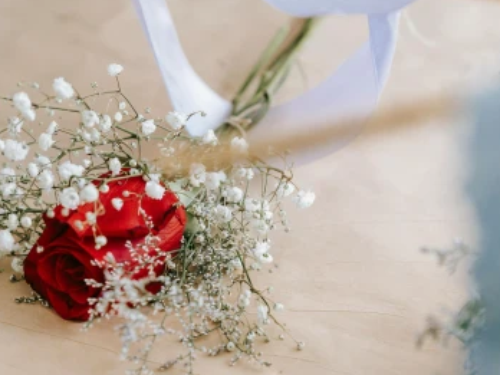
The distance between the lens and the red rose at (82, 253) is 564 millimetres.
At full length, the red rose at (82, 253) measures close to 65 millimetres.
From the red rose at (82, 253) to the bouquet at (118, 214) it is 20 millimetres.
